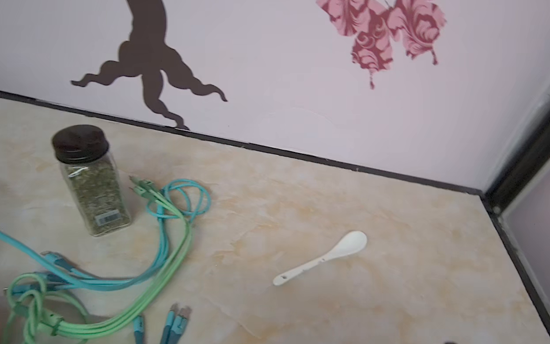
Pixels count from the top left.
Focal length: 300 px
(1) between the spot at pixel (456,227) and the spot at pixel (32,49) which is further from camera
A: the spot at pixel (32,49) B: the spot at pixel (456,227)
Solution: A
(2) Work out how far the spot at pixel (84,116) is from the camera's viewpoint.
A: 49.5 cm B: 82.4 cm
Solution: A
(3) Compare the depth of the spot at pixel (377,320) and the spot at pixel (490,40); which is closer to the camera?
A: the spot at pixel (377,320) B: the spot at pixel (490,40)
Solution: A
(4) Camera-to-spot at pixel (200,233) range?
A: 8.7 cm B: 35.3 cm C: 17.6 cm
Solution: B
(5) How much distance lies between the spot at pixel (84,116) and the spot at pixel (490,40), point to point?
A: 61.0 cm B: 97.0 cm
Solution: A
